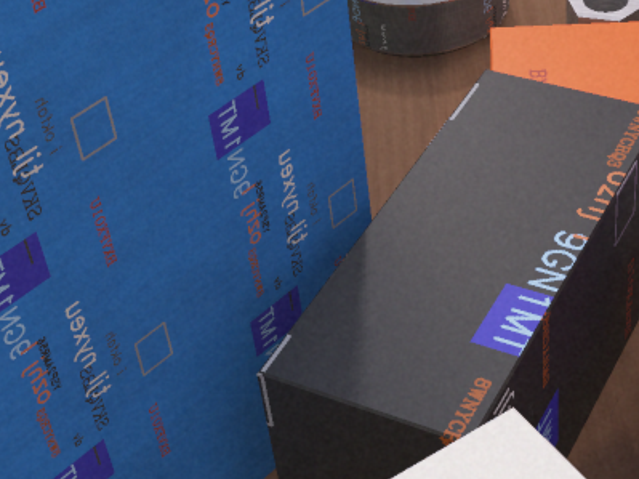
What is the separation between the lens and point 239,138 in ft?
1.307

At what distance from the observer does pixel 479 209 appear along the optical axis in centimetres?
44.2

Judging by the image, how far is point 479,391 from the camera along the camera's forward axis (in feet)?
1.265

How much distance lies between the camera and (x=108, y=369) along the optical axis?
398 mm

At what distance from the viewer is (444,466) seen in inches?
9.39

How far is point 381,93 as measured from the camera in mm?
637

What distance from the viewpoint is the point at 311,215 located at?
438 millimetres
